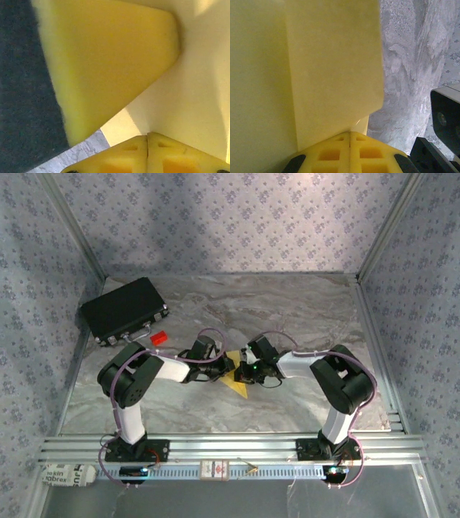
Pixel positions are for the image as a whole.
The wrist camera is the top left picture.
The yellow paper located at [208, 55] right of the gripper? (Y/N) Y
